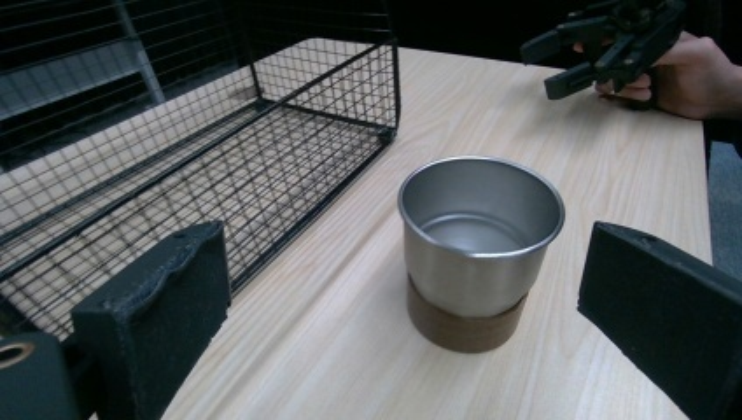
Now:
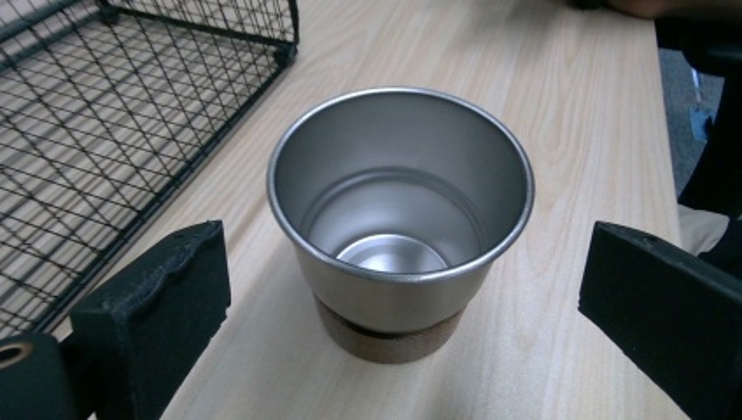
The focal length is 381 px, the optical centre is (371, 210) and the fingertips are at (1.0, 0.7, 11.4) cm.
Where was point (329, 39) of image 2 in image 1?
[420, 126]
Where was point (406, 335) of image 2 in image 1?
[476, 319]
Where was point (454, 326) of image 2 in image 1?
[513, 327]
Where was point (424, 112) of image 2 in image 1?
[494, 174]
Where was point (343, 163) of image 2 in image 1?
[438, 205]
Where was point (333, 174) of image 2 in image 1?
[430, 211]
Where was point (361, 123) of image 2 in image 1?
[451, 178]
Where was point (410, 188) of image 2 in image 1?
[482, 227]
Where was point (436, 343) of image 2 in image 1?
[498, 338]
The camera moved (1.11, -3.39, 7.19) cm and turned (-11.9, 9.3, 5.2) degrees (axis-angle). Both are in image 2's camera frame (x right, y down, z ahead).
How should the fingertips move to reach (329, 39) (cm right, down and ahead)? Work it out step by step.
In image 1: (420, 126)
Lens distortion: small
Without the rotation = (420, 126) rotated by (11.9, -9.3, -5.2) degrees = (347, 37)
Disparity in x = 347 - 329 = 18 px
Pixels from centre = 347 - 371 = -24 px
Depth = (focal length * move right - pixels from centre * move ahead) / disparity = (381 * 1.11 - (-24) * 7.19) / 18 = (422.91 - (-172.56)) / 18 = 595.47 / 18 = 33.1 cm
Right of the camera = (x - centre x) * depth / focal length = (329 - 371) * 33.1 / 381 = -3.6 cm
Down from the camera = (y - centre y) * depth / focal length = (39 - 210) * 33.1 / 381 = -14.9 cm
From the fingertips = (right, down, depth) - fingertips = (-3.6, -14.9, 33.1) - (1.0, 0.7, 11.4) = (-4.6, -15.6, 21.7) cm
Would the fingertips close on that exact spot? no
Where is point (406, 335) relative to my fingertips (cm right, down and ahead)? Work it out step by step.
In image 1: (476, 319)
Lens distortion: small
Without the rotation = (476, 319) rotated by (11.9, -9.3, -5.2) degrees = (415, 228)
Disparity in y = 228 - 335 = -107 px
Pixels from centre = 228 - 210 = 18 px
Depth = (focal length * move down - pixels from centre * move ahead) / disparity = (381 * (-3.39) - 18 * 7.19) / (-107) = (-1291.59 - 129.42) / (-107) = -1421.01 / (-107) = 13.3 cm
Right of the camera = (x - centre x) * depth / focal length = (406 - 371) * 13.3 / 381 = 1.2 cm
Down from the camera = (y - centre y) * depth / focal length = (335 - 210) * 13.3 / 381 = 4.4 cm
From the fingertips = (right, down, depth) - fingertips = (1.2, 4.4, 13.3) - (1.0, 0.7, 11.4) = (0.2, 3.7, 1.9) cm
Would the fingertips close on that exact spot? no
